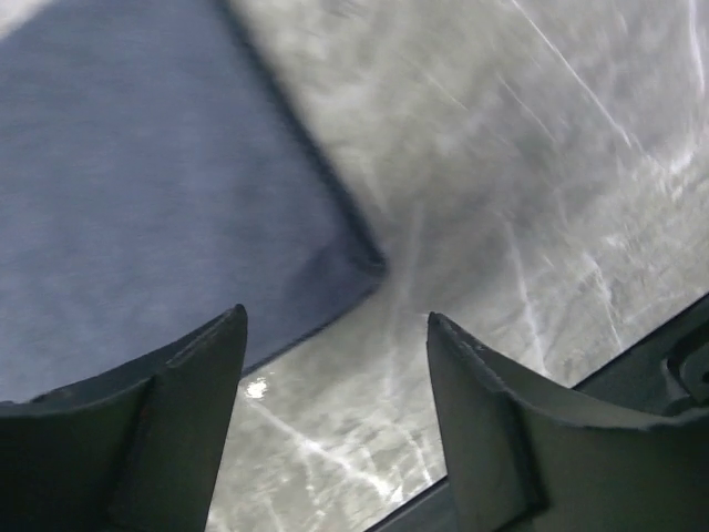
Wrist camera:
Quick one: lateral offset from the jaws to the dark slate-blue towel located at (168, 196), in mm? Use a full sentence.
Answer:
Measured sideways from the fingers, the position of the dark slate-blue towel located at (168, 196) is 76mm left.
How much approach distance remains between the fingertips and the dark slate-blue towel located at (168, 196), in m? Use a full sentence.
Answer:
The dark slate-blue towel located at (168, 196) lies ahead of the gripper tips, along the gripper axis, by 0.064m.
